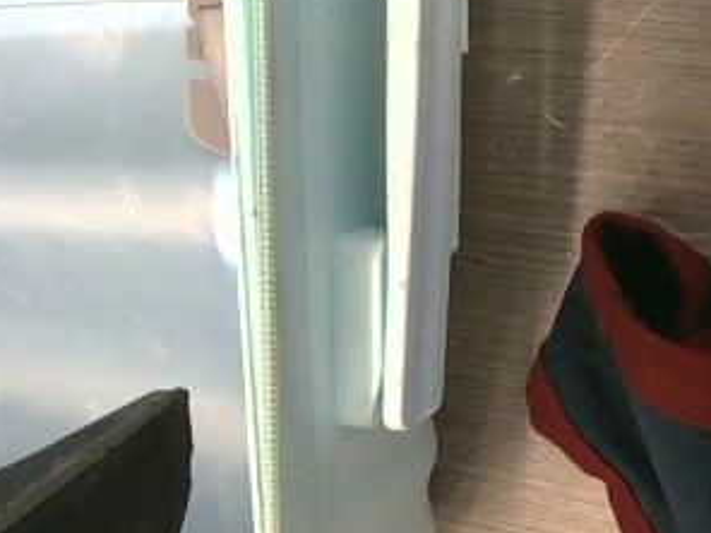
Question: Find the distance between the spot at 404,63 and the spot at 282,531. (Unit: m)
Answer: 0.103

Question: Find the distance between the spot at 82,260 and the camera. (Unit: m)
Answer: 0.353

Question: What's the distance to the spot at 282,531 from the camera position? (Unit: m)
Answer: 0.202

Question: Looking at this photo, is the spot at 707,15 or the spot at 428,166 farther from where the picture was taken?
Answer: spot at 707,15

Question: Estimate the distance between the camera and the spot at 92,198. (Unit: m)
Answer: 0.340

